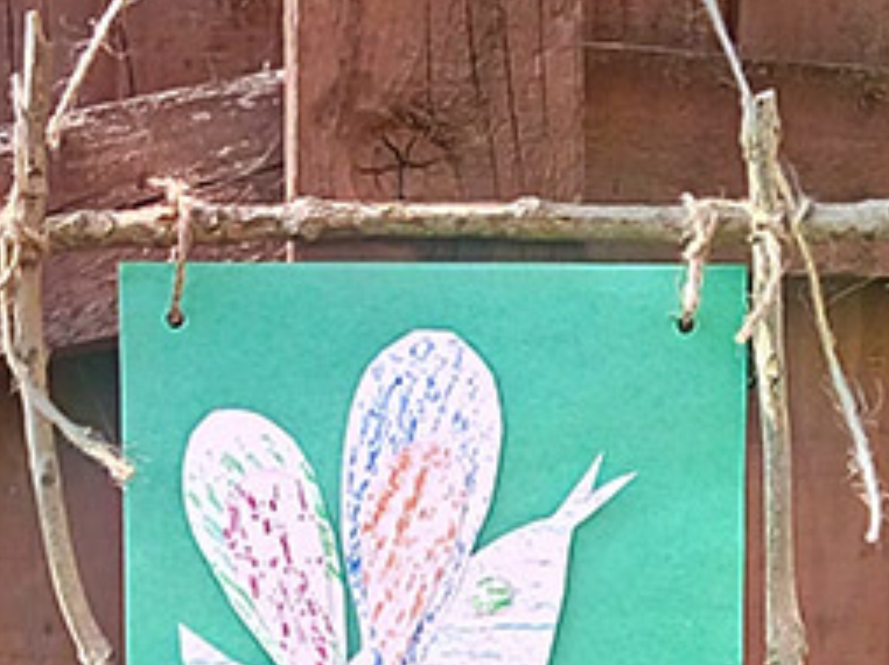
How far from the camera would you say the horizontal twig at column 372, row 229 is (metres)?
0.726 meters
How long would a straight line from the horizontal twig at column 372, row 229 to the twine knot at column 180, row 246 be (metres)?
0.077 meters
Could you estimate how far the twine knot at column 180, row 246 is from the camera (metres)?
0.682 meters
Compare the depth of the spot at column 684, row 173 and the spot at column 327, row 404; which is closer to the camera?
the spot at column 327, row 404
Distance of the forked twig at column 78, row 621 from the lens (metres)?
0.687 meters
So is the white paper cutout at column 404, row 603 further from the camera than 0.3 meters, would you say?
yes
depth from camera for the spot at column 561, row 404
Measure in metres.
0.713 meters
